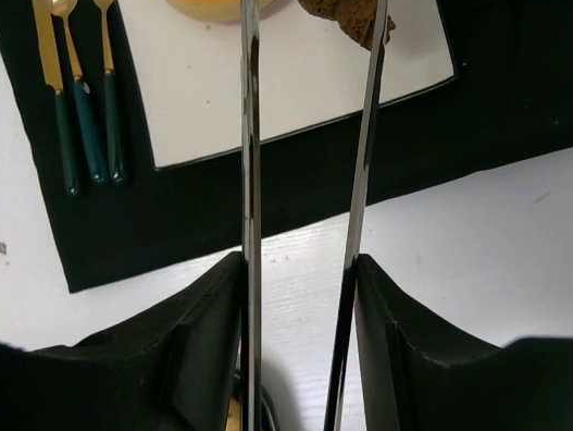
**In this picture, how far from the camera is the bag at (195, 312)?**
Not in this picture

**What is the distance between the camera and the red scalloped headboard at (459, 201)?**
Not in frame

